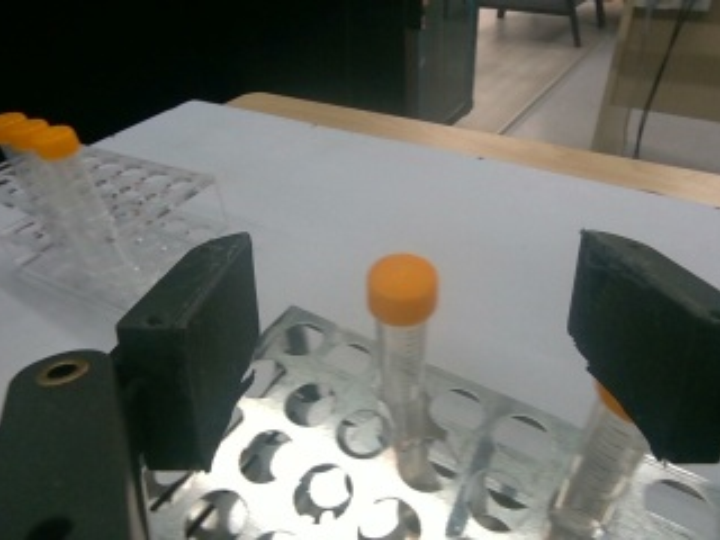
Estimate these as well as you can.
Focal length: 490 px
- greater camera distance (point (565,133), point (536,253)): Point (565,133)
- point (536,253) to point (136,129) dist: 48 cm
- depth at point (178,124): 58 cm
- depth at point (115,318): 33 cm
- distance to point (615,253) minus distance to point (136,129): -50 cm
